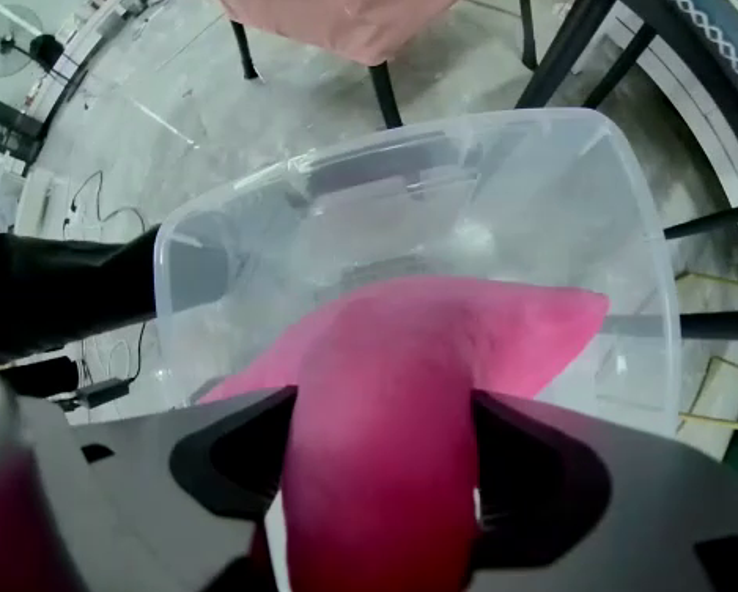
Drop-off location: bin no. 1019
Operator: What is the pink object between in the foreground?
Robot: The pink object is between the two black-tipped jaws of the gripper.
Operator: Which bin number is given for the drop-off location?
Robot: Bin no. 1019
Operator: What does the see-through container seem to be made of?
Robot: It seems to be made of clear plastic.
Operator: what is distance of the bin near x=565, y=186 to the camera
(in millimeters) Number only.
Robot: 184
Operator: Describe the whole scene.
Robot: A gripper holds a soft-looking pink item over a clear container. Around it are a grey floor, dark legs of furniture, and a seat or surface covered in pale pink material. Cables and a fan can be seen off to the left.
